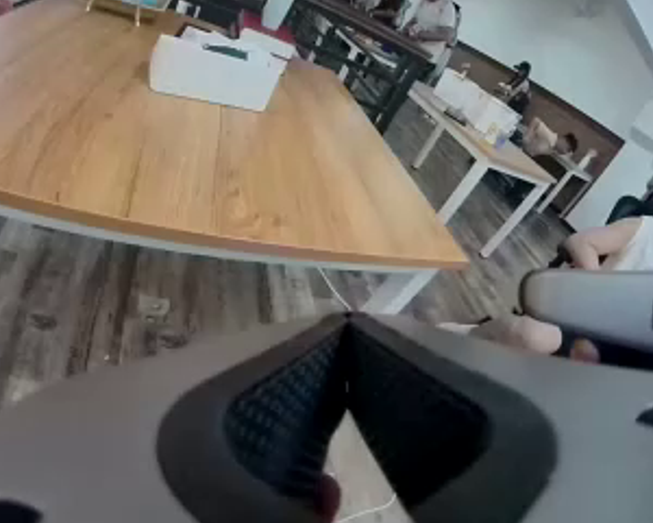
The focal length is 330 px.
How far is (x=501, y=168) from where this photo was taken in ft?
4.979

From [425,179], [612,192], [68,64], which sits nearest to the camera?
[68,64]

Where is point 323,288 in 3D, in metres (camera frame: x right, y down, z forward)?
(-0.014, 0.121, 1.488)

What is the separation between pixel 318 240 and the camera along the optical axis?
477mm

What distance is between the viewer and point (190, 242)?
39.4 centimetres

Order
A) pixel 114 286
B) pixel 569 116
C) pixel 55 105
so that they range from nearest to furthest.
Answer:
pixel 55 105, pixel 114 286, pixel 569 116

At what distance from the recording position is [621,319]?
0.326ft

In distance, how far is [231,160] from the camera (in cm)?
50.0

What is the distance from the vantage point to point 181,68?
497 millimetres

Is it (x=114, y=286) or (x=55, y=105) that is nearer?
(x=55, y=105)

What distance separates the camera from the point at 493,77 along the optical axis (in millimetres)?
4301

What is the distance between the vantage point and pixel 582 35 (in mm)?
3124

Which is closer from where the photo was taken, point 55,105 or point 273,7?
point 55,105

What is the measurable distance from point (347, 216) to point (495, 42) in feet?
18.768

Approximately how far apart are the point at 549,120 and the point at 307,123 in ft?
15.637

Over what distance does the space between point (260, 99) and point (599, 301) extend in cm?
66.8

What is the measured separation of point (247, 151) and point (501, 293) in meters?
2.071

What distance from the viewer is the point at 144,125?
44.6 cm

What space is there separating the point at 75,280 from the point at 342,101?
1053mm

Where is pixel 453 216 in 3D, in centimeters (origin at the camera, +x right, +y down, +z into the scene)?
(103.0, -32.6, 254.8)

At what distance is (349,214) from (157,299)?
842 millimetres

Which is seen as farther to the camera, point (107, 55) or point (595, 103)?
point (595, 103)

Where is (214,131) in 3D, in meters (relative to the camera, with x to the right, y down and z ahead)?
(-0.199, -0.215, 0.524)
